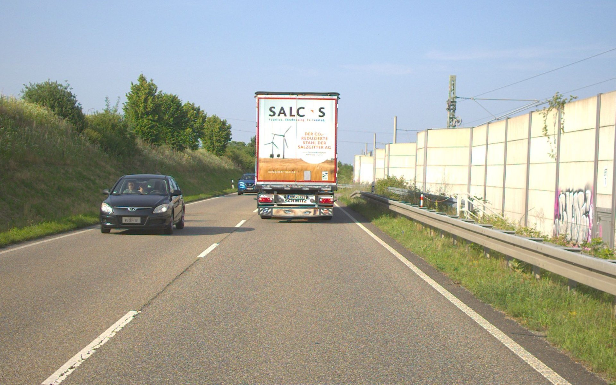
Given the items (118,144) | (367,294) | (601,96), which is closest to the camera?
(367,294)

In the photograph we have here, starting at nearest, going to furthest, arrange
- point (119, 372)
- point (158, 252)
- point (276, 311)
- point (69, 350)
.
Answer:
point (119, 372), point (69, 350), point (276, 311), point (158, 252)

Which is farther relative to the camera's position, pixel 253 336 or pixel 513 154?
pixel 513 154

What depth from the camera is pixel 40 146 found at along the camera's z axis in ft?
154

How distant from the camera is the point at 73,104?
6549 centimetres

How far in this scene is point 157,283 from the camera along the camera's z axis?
48.1ft

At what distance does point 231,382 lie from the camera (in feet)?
26.0

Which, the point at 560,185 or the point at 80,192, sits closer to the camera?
the point at 560,185

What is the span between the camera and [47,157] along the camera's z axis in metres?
47.0

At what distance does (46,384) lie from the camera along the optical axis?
766 centimetres

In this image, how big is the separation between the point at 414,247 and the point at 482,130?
36537 mm

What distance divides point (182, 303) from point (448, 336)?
3.46m

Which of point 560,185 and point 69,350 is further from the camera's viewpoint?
point 560,185

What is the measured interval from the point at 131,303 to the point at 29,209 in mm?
23511

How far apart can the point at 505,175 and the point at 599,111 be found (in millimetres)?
16401

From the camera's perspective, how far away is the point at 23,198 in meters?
35.8

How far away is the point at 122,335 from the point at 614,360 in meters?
4.39

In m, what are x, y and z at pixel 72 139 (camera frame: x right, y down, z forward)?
(-12.11, -2.55, 56.89)

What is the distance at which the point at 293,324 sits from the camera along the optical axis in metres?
11.0

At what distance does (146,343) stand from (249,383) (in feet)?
6.69

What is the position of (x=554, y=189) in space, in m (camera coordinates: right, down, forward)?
(9.13, 0.02, 40.42)

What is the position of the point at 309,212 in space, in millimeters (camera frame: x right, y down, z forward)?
(109, 723, 33258)

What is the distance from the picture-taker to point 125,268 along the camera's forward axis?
55.5 feet
